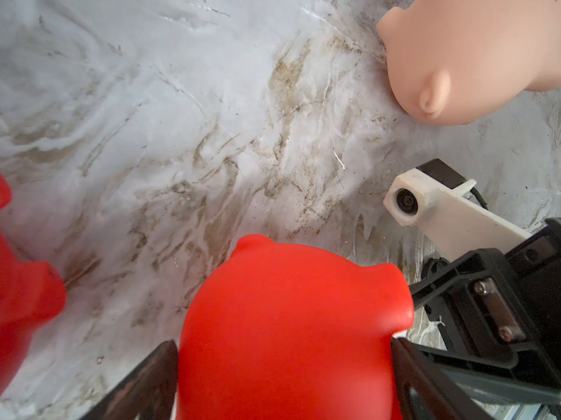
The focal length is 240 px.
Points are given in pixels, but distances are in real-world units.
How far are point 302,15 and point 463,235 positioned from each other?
19.9 centimetres

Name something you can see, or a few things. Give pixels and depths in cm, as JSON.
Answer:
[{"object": "peach piggy bank", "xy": [476, 61], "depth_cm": 14.8}]

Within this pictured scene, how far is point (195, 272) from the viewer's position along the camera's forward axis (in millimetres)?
156

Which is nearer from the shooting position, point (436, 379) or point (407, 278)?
point (436, 379)

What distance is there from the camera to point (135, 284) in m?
0.14

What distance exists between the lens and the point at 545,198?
0.972ft

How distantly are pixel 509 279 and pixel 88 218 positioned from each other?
0.760ft

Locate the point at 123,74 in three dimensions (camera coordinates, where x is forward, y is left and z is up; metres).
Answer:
(0.152, 0.097, 0.078)

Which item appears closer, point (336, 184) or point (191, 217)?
point (191, 217)

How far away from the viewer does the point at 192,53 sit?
6.55 inches

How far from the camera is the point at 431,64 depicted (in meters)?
0.16

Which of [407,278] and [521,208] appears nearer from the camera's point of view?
[407,278]

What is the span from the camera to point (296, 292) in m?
0.09

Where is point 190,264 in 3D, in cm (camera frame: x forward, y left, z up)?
(15.5, 5.8, -3.4)

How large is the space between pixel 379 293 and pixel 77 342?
163mm

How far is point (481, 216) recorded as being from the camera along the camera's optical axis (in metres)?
0.15

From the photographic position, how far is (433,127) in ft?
0.78

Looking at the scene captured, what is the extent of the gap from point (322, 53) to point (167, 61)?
0.396ft
